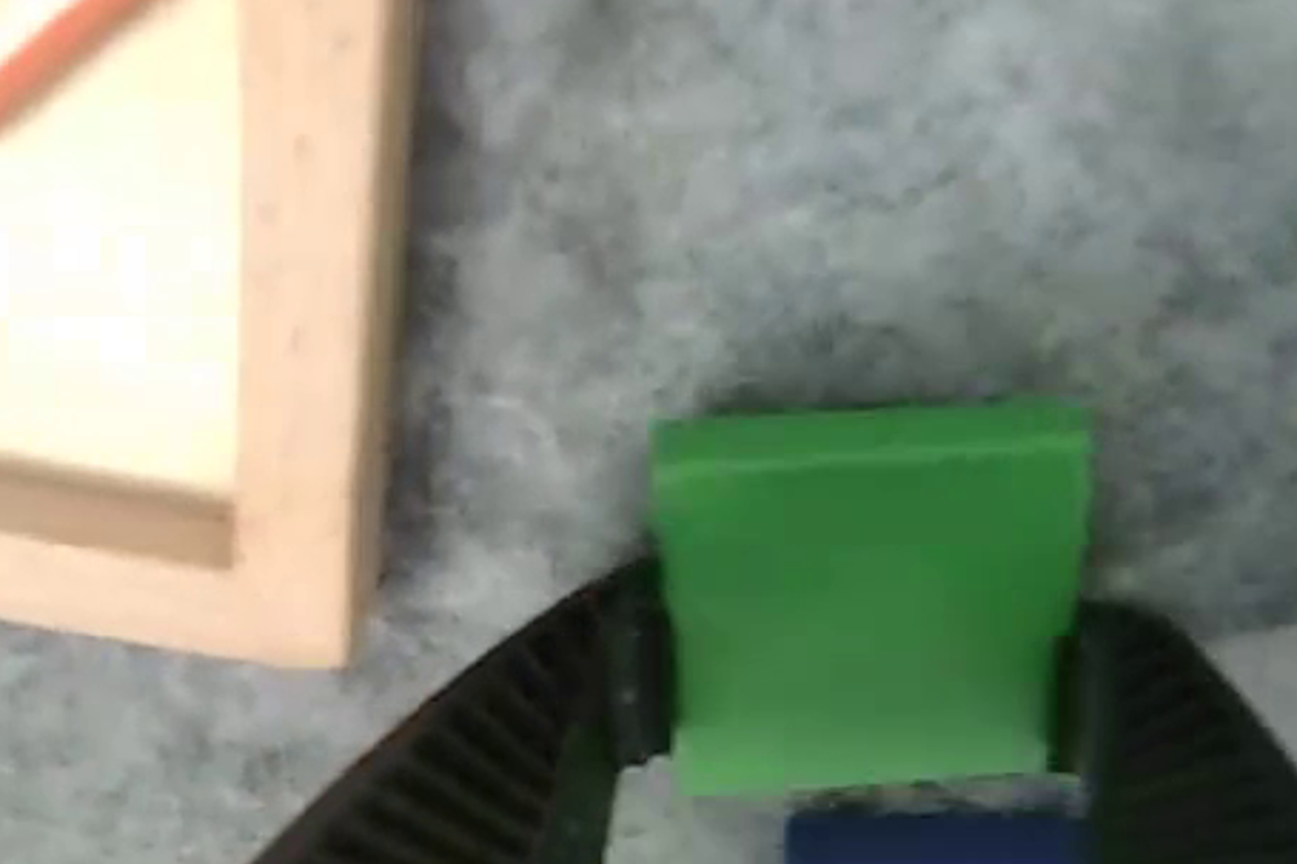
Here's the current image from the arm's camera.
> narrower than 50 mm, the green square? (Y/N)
Y
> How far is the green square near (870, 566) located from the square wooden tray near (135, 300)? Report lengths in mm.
Looks like 64 mm.
